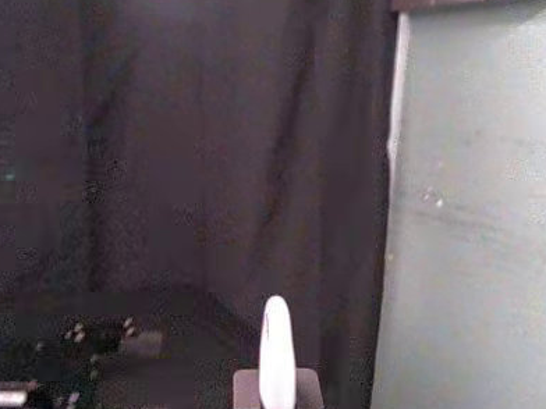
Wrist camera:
Of point (300, 347) and point (496, 206), the shallower in depth is point (496, 206).
In this image, point (262, 284) is behind point (518, 313) by roughly 19 cm.
Point (463, 206) lies at roughly 85 cm from the camera.
The distance from point (262, 284) to point (463, 206) is 36 cm.
The camera sees point (397, 53) at a depth of 91 cm.
